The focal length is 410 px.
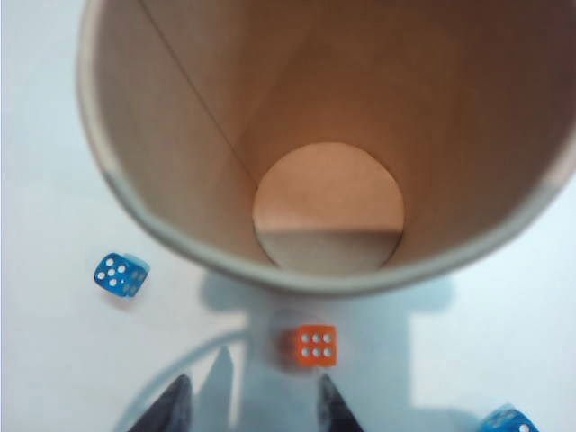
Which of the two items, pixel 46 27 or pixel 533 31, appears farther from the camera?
pixel 46 27

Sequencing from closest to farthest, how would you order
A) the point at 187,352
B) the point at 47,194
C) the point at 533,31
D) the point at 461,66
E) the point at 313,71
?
the point at 533,31 < the point at 461,66 < the point at 313,71 < the point at 187,352 < the point at 47,194

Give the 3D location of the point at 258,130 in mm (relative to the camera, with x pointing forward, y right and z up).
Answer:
(127, -11, 26)

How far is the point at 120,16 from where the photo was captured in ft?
0.215

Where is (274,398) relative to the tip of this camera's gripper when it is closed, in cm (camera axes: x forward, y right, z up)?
(3.4, 0.3, -2.1)

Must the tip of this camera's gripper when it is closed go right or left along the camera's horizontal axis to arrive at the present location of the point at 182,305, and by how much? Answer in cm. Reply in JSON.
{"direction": "left", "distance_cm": 2.9}

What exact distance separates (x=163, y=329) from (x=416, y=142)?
0.102 meters

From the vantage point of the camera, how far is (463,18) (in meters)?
0.079

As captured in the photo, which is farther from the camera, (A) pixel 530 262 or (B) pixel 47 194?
(B) pixel 47 194

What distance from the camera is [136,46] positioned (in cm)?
7.0

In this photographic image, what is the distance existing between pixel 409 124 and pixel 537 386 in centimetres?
8.9

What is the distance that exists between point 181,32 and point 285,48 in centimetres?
3.2

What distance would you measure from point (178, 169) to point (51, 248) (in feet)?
0.324

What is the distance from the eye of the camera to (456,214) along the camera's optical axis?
0.080 m

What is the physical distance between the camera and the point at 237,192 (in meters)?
0.126

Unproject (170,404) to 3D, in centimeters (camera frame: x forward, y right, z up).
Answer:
(8.1, -2.4, -3.7)

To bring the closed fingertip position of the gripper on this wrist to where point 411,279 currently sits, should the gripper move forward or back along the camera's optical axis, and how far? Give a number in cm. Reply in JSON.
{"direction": "back", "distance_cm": 4.8}

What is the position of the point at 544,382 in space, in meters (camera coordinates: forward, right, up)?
(0.125, 0.076, -0.051)

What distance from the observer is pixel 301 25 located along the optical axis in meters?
0.101

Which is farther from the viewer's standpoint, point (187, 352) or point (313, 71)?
point (187, 352)

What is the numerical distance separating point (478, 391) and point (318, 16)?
11.7cm

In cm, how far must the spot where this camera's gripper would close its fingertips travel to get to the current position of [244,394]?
4.1

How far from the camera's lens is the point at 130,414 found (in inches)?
5.21

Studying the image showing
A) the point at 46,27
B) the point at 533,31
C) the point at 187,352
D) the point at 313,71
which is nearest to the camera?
the point at 533,31

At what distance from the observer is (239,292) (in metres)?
0.140

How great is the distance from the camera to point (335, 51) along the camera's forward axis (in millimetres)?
109

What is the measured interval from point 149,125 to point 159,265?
83 millimetres
